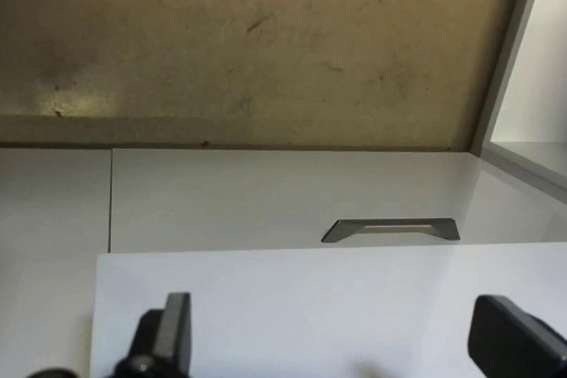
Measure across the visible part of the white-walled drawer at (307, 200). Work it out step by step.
Actual size ≈ 65.5 cm
Edge pixels: (112, 200), (557, 200)
Size in the image = 557 − 112 = 445 px
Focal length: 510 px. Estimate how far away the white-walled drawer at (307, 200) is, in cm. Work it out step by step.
Depth = focal length × actual size ÷ size in the image = 510 × 65.5 ÷ 445 = 75.1 cm
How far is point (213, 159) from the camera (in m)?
0.885
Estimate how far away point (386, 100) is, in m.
1.034
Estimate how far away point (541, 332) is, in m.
0.133
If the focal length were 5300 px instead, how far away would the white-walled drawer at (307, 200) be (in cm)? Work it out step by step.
Depth = focal length × actual size ÷ size in the image = 5300 × 65.5 ÷ 445 = 780.1 cm
